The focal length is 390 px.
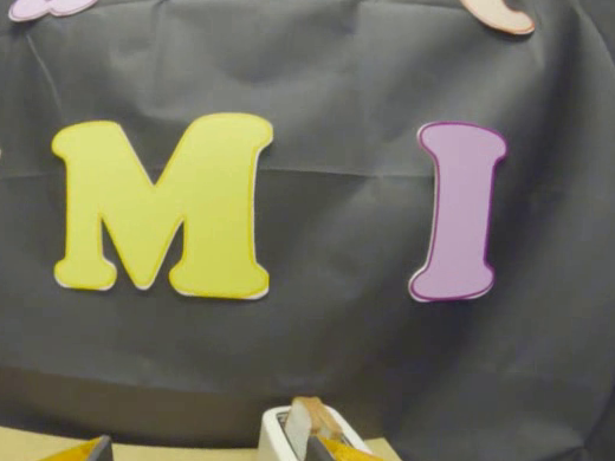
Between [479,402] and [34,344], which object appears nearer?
[34,344]

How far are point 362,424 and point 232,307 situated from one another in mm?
351

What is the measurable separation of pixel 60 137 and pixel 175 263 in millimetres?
318

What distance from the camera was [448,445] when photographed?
61.4cm

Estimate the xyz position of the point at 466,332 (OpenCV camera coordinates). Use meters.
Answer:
(0.280, 0.177, 0.609)

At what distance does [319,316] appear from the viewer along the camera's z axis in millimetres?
568

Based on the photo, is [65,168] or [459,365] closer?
[65,168]

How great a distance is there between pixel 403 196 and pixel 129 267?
1.415ft

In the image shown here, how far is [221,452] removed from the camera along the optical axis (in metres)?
0.600

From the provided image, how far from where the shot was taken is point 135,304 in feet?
1.786

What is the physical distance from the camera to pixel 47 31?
562mm

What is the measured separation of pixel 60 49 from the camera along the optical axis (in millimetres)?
560

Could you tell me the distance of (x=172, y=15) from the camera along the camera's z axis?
58.8 centimetres

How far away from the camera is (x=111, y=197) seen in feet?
1.782

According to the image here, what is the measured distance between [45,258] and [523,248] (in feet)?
2.639

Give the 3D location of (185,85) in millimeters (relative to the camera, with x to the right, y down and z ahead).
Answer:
(-177, -273, 573)

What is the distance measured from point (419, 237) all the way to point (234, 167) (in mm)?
294

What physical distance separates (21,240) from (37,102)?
0.975ft

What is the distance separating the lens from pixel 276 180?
1.857 feet

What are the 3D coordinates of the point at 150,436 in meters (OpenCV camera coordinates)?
(-0.267, 0.417, 0.566)
